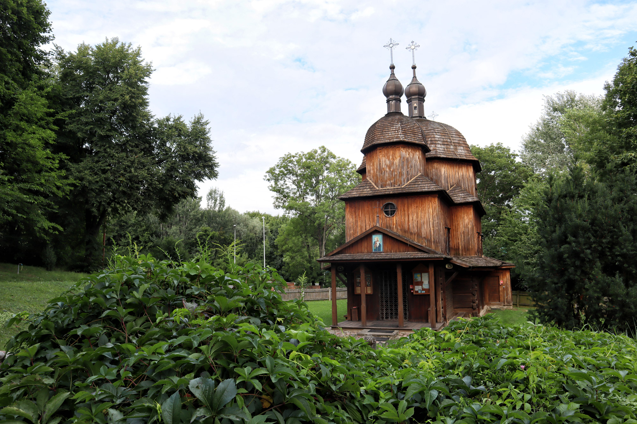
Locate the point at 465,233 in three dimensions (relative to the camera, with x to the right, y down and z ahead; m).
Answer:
(9.06, 1.35, 23.62)

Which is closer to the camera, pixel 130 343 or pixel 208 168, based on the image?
pixel 130 343

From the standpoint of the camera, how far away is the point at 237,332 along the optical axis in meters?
1.94

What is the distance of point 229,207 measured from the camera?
55.1 m

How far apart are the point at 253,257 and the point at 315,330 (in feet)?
155

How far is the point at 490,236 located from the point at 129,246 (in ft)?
129

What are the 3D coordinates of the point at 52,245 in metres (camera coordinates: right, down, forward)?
(-18.86, 2.34, 27.14)

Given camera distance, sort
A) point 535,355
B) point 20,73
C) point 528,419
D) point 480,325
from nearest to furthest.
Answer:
point 528,419
point 535,355
point 480,325
point 20,73

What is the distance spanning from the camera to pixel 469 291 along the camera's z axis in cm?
2294

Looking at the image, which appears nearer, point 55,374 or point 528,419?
point 55,374

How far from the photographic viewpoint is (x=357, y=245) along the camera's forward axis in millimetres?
18422

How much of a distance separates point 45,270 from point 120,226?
17.4m

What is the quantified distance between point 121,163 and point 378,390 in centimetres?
2705

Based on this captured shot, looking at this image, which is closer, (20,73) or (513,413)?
(513,413)

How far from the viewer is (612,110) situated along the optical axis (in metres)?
19.7

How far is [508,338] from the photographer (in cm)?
327

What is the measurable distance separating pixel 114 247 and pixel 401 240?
15.4 m

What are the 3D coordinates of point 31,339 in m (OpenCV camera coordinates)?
(-1.60, 0.71, 2.14)

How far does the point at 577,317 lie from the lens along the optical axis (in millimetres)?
7816

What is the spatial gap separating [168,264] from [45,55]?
94.0 ft

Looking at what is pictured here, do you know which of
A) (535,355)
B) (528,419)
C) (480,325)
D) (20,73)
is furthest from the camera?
(20,73)

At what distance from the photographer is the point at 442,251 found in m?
19.0

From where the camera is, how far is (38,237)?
2470 centimetres
